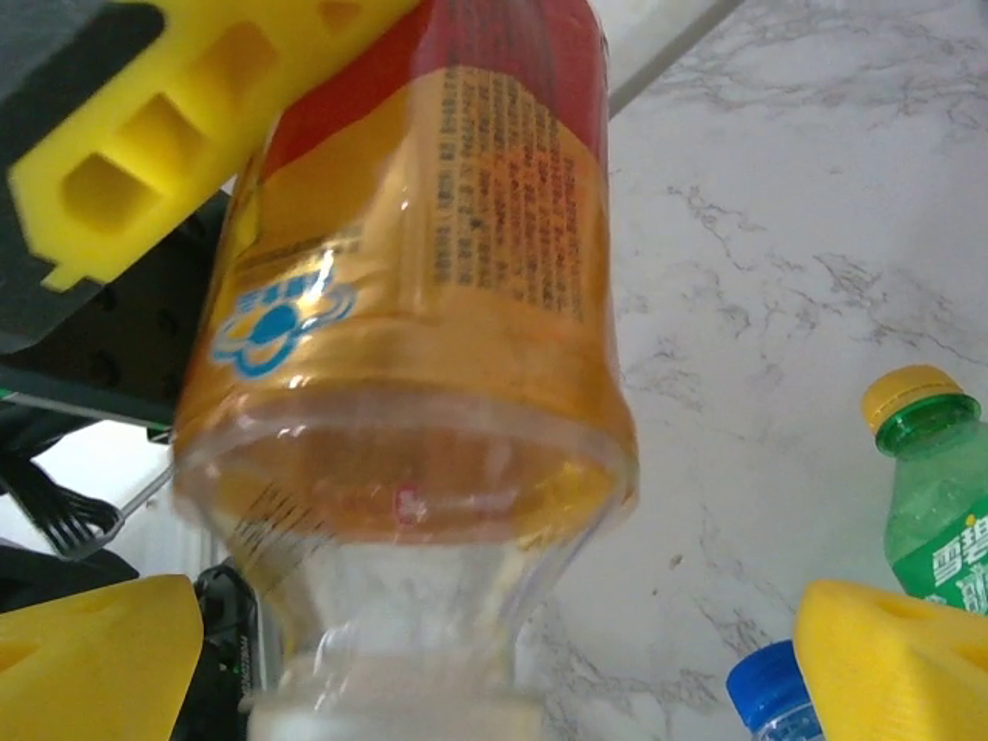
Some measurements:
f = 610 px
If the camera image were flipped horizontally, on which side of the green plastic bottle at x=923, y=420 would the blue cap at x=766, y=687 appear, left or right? Right.
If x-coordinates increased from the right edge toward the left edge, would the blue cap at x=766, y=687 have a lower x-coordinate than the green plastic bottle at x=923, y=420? No.
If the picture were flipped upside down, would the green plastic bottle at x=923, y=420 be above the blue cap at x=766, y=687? No.
